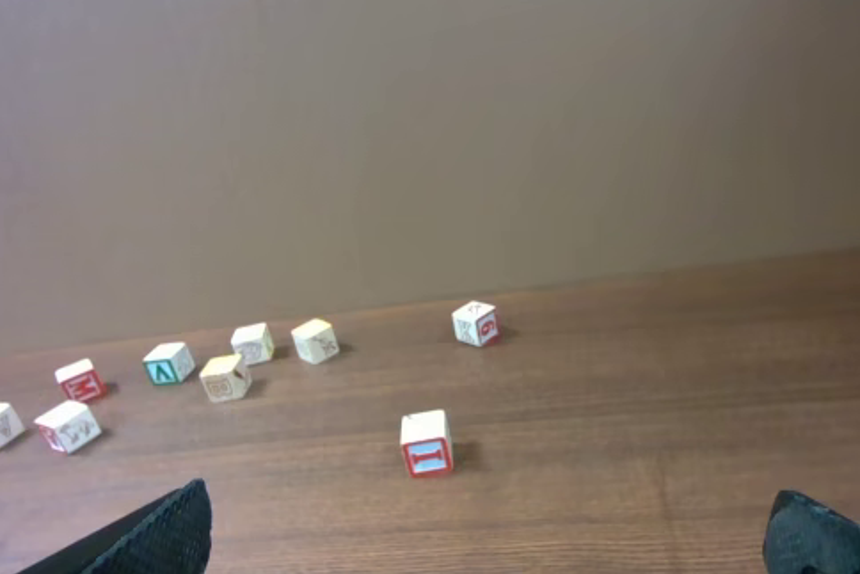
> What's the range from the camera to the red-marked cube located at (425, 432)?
Approximately 38.3 cm.
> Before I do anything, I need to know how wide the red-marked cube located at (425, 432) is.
Approximately 3.3 cm.
